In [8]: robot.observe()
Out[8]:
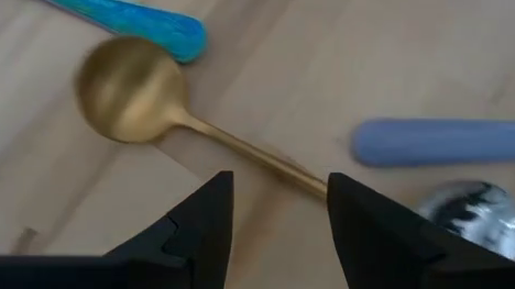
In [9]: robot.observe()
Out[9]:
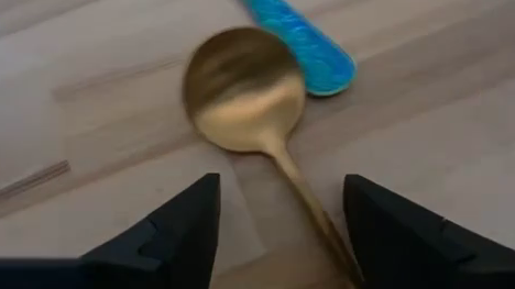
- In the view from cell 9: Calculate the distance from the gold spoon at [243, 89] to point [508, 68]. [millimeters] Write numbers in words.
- Ninety-one millimetres
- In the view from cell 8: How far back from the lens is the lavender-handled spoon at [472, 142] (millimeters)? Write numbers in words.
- One hundred thirty-two millimetres
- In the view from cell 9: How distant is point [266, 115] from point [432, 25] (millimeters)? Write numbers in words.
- Seventy millimetres
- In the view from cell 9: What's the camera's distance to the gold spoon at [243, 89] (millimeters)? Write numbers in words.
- One hundred ten millimetres
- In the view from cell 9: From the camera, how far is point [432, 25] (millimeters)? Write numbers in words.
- One hundred twenty-five millimetres
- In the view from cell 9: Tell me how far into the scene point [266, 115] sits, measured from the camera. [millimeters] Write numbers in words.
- One hundred eleven millimetres
